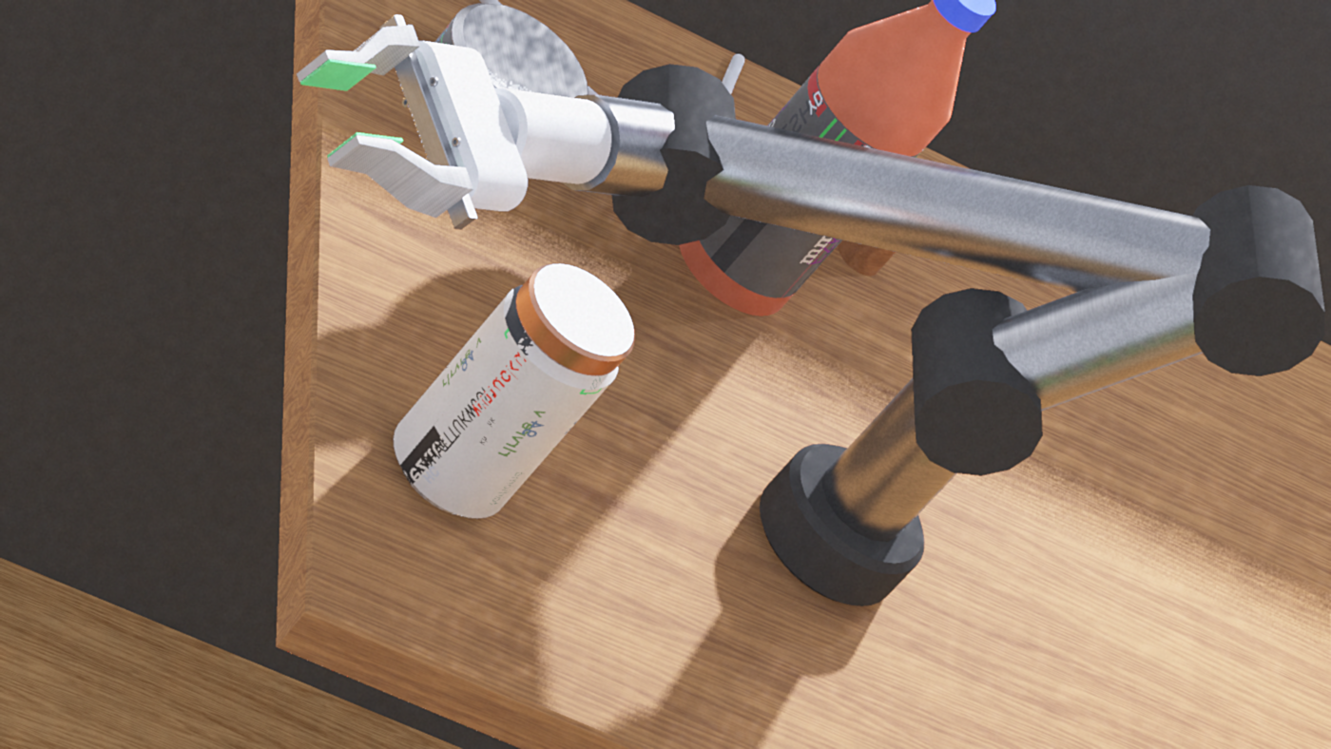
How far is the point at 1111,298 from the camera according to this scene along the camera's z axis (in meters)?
2.440

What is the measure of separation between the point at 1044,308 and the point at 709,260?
0.244m

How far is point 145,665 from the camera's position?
3484 millimetres

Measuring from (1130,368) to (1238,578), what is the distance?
0.348m

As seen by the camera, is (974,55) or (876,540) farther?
(974,55)

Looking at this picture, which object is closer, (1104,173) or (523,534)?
(523,534)

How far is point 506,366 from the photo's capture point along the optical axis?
7.681 ft

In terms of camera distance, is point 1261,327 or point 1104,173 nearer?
point 1261,327

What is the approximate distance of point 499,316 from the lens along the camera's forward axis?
2.348m

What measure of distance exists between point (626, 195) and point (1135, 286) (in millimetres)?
271

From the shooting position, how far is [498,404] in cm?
235.0

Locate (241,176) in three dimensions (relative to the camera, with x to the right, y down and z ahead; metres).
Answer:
(-0.274, -0.128, 3.241)

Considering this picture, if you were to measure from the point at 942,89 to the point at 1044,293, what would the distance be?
0.295 metres

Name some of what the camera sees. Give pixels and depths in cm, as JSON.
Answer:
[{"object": "bottle", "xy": [854, 105], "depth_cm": 256.8}]

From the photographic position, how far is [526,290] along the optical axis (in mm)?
2339

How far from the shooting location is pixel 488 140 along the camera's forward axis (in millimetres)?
2430

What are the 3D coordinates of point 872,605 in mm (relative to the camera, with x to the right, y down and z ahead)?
(105, 118, 2548)

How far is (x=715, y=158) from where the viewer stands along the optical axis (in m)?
2.526
